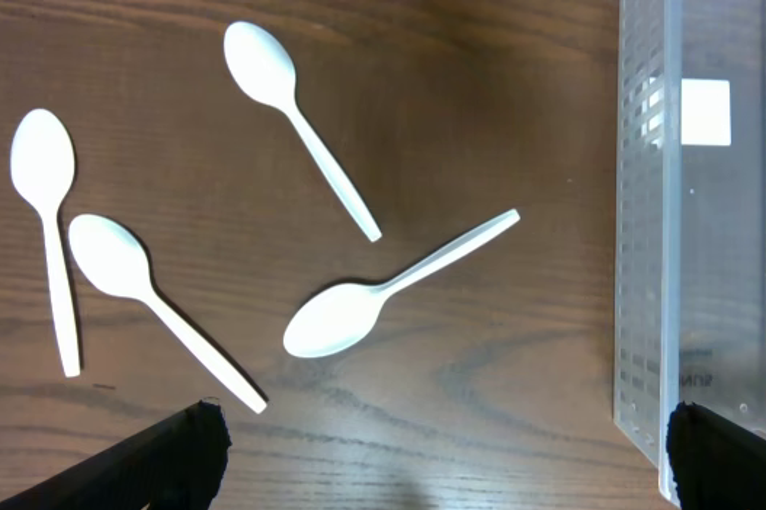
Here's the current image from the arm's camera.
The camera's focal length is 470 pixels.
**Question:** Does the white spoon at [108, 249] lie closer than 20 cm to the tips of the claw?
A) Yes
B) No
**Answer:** B

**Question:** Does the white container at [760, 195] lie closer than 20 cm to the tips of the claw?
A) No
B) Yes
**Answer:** A

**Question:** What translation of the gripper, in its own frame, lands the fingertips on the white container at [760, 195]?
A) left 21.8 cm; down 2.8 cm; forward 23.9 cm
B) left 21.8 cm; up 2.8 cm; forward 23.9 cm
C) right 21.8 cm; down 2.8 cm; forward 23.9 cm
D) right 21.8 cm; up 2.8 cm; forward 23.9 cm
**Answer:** C

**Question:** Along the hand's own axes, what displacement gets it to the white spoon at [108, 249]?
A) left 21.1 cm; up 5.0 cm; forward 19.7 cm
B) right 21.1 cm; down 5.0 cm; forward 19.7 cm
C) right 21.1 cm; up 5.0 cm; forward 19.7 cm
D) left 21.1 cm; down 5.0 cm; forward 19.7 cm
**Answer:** D

